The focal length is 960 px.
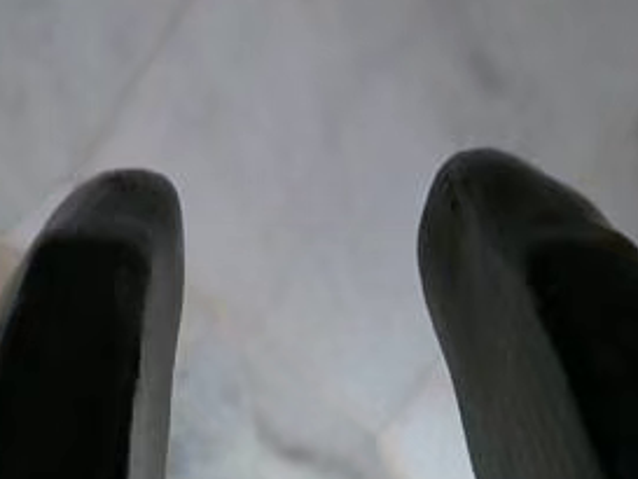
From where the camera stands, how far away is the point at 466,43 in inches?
26.09

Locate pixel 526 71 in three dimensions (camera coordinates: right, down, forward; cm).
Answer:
(14.2, -11.6, 65.5)

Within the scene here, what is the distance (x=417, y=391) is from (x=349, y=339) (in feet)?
0.20

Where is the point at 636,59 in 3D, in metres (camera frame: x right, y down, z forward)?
(0.209, -0.119, 0.634)

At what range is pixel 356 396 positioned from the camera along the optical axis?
2.359 feet

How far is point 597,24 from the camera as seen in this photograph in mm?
638

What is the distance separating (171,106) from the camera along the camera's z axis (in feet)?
2.39

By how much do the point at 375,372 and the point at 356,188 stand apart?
5.35 inches

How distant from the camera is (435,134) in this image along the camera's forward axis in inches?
26.66

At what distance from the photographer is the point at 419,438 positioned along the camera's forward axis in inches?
28.00

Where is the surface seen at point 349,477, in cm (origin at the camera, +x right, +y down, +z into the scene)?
(2.1, 17.6, 73.0)

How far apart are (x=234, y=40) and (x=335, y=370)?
0.847 ft

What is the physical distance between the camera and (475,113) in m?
0.67

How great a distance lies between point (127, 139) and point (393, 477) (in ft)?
1.07

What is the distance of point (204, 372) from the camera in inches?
29.55

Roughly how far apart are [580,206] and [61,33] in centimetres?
71.8

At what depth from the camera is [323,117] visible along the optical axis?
69.6 cm

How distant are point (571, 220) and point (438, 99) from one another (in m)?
0.60
